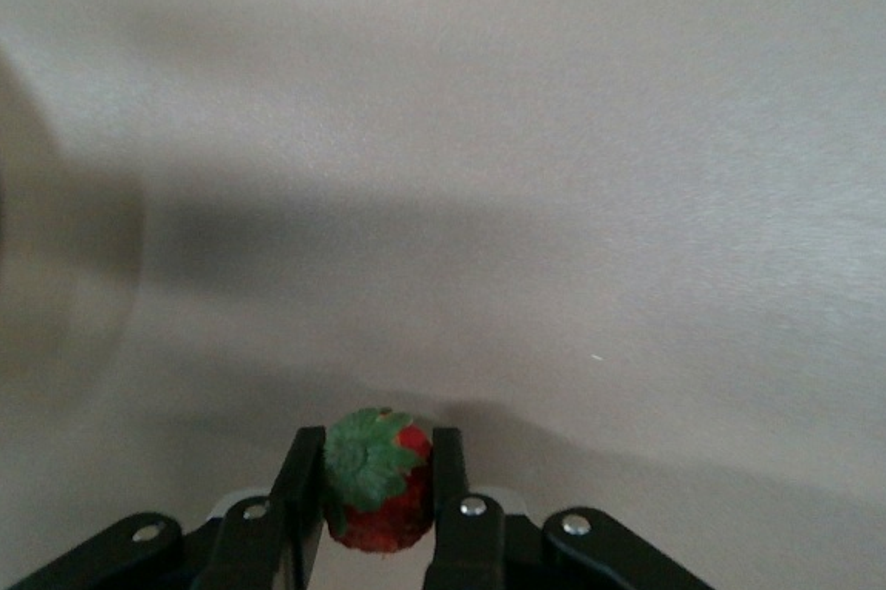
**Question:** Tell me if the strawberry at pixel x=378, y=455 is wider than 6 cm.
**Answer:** Nope

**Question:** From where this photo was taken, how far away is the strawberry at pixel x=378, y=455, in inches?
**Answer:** 5.4 in

